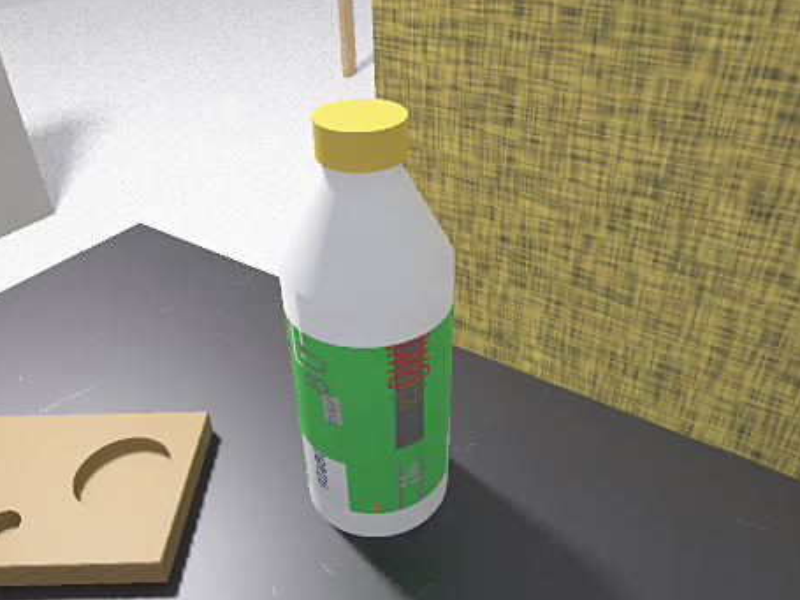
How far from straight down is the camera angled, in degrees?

55°

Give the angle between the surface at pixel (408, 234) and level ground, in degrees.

61°

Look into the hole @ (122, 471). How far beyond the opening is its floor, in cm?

0.6 cm

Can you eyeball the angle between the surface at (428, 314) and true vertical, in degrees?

0°

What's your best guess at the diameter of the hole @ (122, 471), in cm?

4.0 cm

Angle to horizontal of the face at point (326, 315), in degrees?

90°

